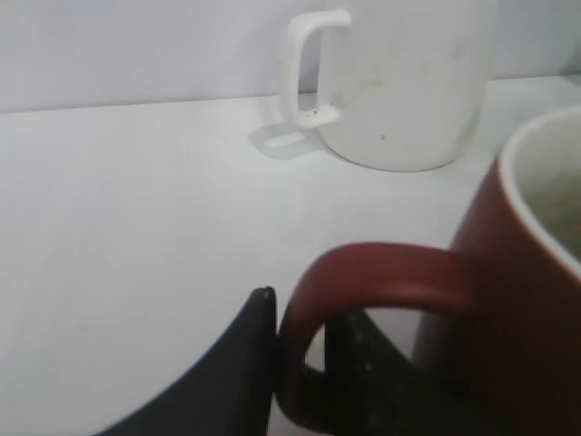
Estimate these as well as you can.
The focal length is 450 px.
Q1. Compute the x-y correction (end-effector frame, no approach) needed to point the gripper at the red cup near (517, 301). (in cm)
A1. right 3.5, up 3.4

